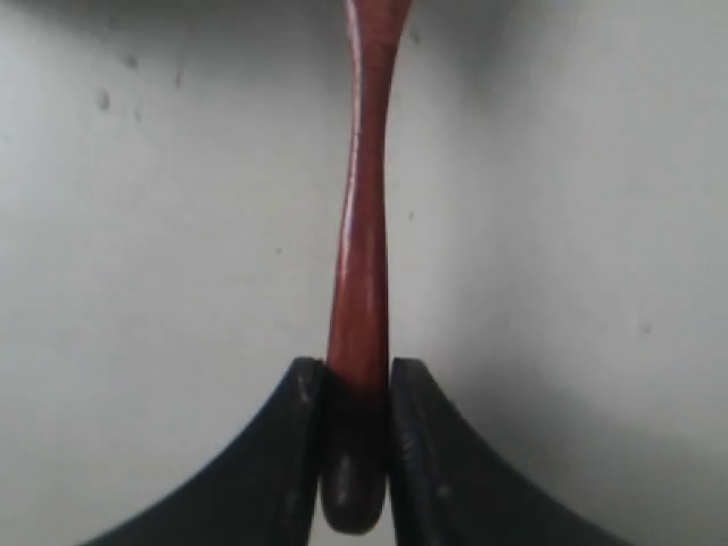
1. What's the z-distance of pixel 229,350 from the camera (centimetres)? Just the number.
15.9
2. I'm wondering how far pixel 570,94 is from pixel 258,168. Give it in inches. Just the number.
3.6
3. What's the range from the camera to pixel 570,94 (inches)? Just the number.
6.3
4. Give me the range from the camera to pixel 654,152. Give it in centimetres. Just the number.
16.3
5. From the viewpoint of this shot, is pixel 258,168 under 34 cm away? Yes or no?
Yes.
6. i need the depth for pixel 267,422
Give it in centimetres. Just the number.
8.8
